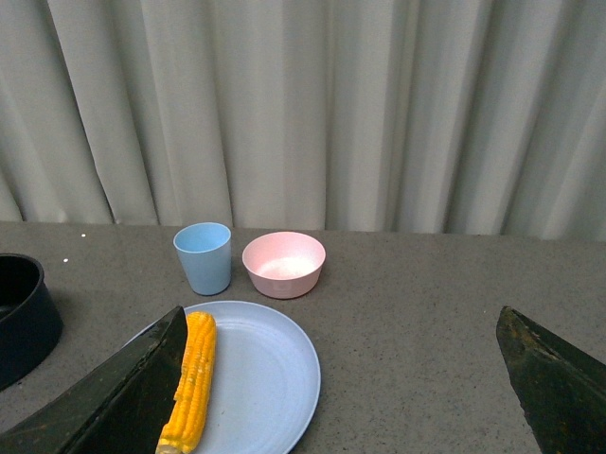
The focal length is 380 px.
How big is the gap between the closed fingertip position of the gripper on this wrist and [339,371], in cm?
35.0

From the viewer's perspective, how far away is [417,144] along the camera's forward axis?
638 millimetres

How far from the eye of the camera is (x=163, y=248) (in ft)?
2.11

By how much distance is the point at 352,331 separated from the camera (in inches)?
18.70

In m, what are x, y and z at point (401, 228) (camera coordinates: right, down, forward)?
(0.187, -0.006, 0.725)

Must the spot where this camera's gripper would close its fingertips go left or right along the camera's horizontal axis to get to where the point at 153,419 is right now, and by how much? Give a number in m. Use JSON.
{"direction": "left", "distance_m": 0.041}

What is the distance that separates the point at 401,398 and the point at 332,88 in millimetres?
455

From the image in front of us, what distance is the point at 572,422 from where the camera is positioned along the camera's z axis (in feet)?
0.25

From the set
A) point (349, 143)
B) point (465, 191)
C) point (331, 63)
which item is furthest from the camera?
point (465, 191)

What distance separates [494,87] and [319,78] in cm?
27.2

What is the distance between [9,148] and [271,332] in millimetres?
595

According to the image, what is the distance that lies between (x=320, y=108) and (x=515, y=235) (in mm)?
439

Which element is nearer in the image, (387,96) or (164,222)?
(387,96)

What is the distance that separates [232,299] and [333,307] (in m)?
0.14

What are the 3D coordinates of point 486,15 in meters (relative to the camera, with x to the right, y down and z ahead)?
(0.253, -0.300, 0.517)

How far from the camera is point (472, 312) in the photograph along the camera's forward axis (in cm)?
50.2

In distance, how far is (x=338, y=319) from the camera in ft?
1.62

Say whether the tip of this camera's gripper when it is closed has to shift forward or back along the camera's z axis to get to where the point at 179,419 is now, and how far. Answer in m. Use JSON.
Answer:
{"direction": "forward", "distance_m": 0.222}

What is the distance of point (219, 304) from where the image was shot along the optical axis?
47.8 cm

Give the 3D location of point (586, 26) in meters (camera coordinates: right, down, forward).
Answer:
(0.394, -0.287, 0.521)

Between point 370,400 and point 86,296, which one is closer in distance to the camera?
point 370,400

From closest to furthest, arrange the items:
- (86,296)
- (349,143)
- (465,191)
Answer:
(86,296) → (349,143) → (465,191)

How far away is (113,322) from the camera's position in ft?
1.63

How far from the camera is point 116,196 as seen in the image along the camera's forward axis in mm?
681

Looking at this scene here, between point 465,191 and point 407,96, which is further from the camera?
point 465,191

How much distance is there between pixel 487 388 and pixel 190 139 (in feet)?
1.76

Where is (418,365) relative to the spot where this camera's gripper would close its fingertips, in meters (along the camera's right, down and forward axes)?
(0.123, 0.130, 0.327)
